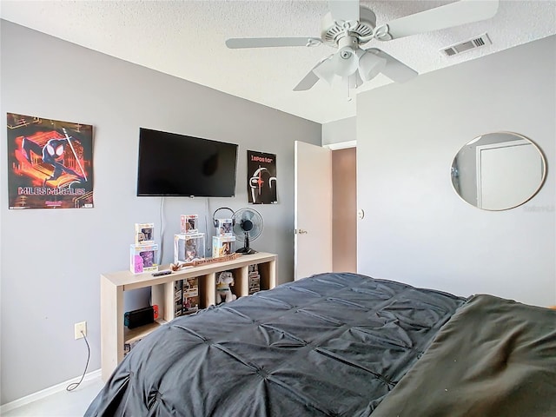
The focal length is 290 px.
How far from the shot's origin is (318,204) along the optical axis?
3861 millimetres

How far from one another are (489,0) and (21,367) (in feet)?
10.5

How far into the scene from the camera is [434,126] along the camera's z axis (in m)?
2.68

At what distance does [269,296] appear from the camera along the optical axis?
1606 millimetres

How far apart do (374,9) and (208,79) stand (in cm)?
155

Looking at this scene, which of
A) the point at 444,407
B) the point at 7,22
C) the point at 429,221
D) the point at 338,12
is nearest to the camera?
the point at 444,407

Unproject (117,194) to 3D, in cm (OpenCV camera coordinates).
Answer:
(-127, -11, 233)

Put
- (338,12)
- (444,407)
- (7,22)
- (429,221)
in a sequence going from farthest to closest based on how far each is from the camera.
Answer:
(429,221), (7,22), (338,12), (444,407)

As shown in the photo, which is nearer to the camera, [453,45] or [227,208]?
[453,45]

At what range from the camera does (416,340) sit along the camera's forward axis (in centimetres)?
113

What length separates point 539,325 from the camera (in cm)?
119

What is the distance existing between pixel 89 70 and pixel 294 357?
7.97 feet

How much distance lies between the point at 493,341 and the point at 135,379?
131 centimetres

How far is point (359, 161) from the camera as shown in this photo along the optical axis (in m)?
3.22

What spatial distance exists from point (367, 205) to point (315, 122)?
160 cm

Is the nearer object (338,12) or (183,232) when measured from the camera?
(338,12)

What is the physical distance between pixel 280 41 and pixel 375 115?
1866 millimetres

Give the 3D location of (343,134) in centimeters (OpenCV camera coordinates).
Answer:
(89, -101, 399)

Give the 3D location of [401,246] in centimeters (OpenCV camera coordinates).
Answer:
(122, 37, 289)

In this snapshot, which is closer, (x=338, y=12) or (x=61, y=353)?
(x=338, y=12)

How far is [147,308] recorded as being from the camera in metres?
2.28

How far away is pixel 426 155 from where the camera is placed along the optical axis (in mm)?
2732

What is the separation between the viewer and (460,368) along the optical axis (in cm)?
90
